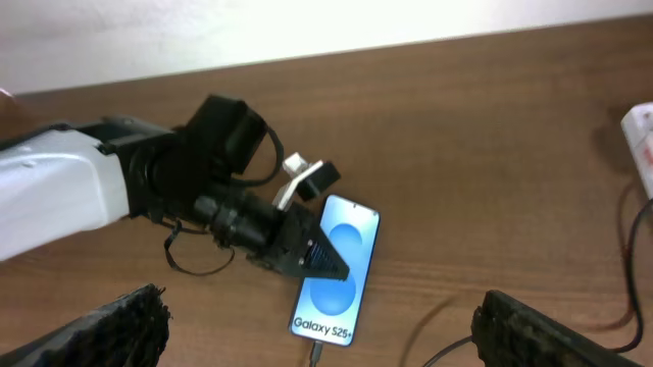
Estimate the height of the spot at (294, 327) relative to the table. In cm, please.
2.0 cm.
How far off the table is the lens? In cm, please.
40.4 cm.
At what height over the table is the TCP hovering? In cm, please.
30.7 cm.
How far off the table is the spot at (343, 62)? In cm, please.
0.0 cm.
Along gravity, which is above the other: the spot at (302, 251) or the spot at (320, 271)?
The spot at (302, 251).
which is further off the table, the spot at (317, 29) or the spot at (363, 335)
The spot at (317, 29).
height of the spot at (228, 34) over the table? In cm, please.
7.0 cm.
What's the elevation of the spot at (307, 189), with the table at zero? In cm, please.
10.0 cm.
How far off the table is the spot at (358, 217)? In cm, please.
1.6 cm.
